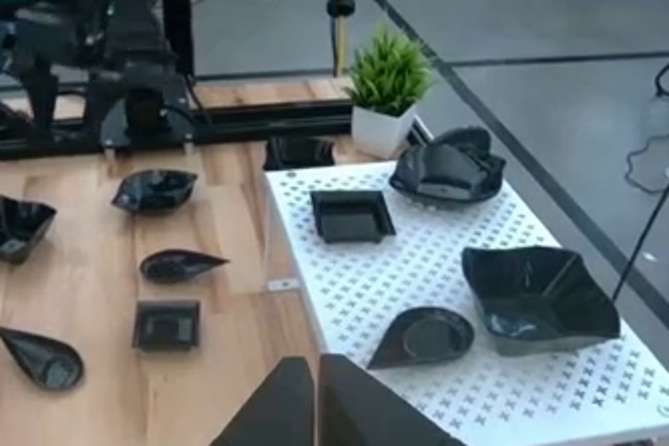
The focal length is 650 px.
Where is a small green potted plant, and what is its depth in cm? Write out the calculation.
Pixel: (390, 73)
Opposite edges: (357, 146), (408, 38)
Apparent size = √((408 − 357)² + (146 − 38)²) = 119 px
Actual size ≈ 14.8 cm
Depth = focal length × actual size / apparent size = 650 × 14.8 / 119 = 80.8 cm
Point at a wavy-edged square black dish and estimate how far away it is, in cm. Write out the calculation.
Pixel: (350, 209)
Opposite edges: (314, 216), (390, 216)
Apparent size = 390 − 314 = 76 px
Actual size ≈ 6.3 cm
Depth = focal length × actual size / apparent size = 650 × 6.3 / 76 = 53.9 cm
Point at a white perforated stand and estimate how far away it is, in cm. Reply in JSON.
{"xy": [533, 406], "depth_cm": 40.6}
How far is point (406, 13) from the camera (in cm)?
374.9
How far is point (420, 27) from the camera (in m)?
3.590
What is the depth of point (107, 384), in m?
0.586
